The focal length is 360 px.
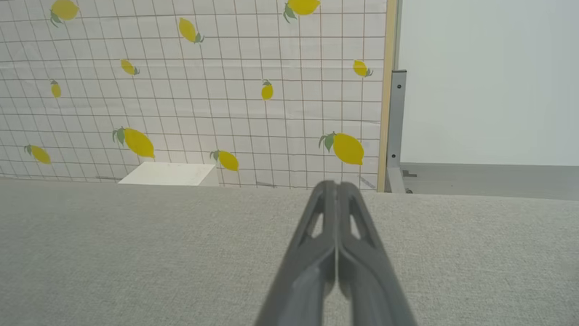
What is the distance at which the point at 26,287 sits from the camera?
0.313 meters

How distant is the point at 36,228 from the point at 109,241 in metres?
0.096

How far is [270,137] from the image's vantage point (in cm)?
91.7

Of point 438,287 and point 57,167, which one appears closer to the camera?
point 438,287

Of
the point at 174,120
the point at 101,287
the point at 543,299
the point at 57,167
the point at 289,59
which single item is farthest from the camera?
the point at 57,167

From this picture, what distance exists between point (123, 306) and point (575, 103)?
1096 millimetres

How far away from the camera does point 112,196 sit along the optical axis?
0.448m

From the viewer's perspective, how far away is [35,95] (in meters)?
1.002

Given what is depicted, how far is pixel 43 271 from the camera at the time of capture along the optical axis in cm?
33.1

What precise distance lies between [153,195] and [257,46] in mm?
495

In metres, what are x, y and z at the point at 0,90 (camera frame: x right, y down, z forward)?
(-0.785, -0.197, 1.016)

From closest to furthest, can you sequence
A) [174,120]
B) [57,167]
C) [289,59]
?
1. [289,59]
2. [174,120]
3. [57,167]

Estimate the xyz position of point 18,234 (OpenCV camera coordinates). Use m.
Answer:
(-0.279, 0.074, 0.387)

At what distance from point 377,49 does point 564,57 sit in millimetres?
507

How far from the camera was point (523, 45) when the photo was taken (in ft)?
2.750

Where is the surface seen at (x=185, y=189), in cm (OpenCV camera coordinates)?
(-12.5, 3.3, 44.9)

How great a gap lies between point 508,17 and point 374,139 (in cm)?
44.6

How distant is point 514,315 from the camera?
0.253 metres

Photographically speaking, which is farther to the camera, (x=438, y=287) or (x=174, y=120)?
(x=174, y=120)

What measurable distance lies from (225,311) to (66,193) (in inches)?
12.26

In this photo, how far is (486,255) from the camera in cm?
31.3

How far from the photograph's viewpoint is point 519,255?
1.016 ft
